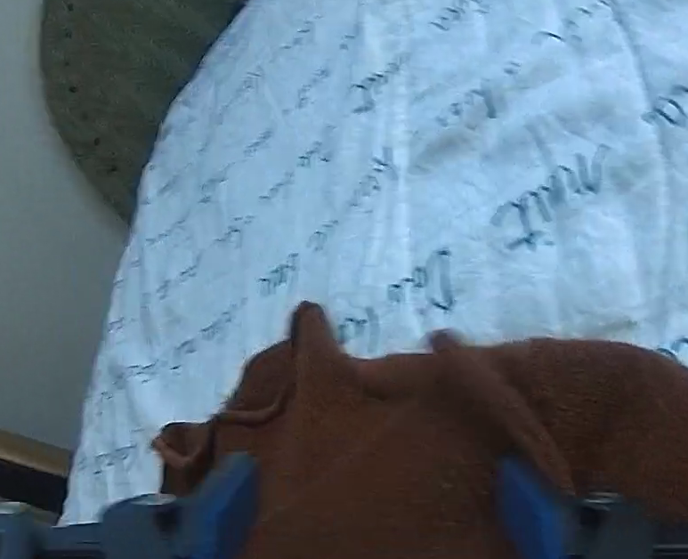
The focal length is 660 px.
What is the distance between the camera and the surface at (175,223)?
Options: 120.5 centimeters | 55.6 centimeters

55.6 centimeters

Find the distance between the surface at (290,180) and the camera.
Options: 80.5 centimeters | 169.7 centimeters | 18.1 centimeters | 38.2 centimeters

38.2 centimeters

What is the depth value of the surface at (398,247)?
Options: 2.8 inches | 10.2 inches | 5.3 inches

10.2 inches

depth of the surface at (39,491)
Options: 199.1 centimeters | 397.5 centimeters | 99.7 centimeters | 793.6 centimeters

99.7 centimeters

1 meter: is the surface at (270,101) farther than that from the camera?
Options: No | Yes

No

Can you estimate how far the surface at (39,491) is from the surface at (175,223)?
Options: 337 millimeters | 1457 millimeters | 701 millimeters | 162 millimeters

701 millimeters

